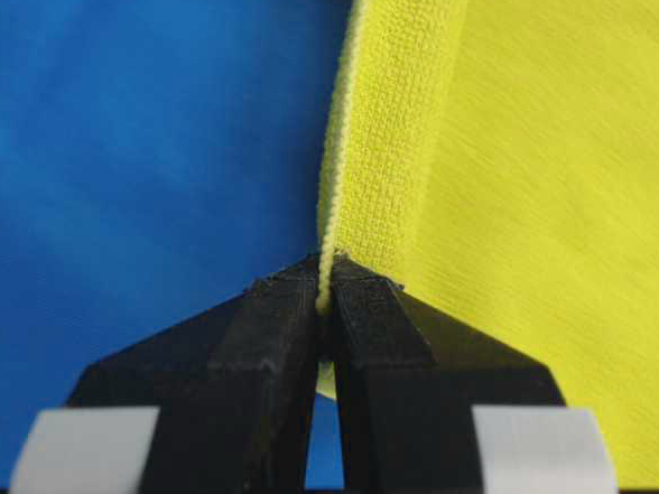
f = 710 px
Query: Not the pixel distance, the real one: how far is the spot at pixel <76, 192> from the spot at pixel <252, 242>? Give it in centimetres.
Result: 4.5 cm
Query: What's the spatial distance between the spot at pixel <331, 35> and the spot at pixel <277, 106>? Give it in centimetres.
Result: 2.3 cm
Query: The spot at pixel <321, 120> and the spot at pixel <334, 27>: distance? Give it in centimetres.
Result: 2.4 cm
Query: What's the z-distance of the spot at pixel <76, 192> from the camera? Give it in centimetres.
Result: 17.6 cm
